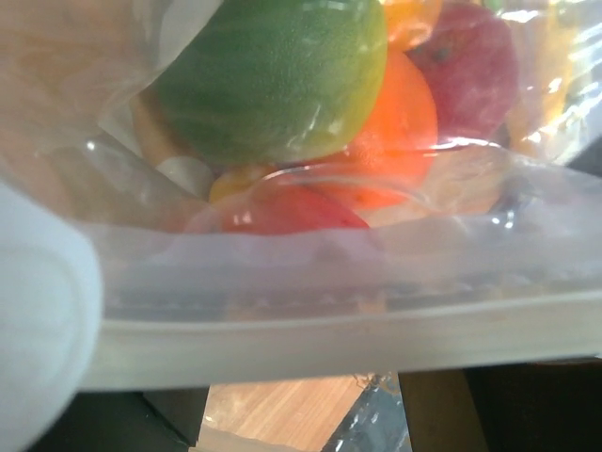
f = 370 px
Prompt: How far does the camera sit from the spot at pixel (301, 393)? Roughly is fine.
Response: The spot at pixel (301, 393) sits about 21 cm away.

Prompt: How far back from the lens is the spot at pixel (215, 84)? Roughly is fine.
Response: It's 12 cm away.

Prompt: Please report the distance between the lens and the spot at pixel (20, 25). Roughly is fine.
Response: 10 cm, roughly.

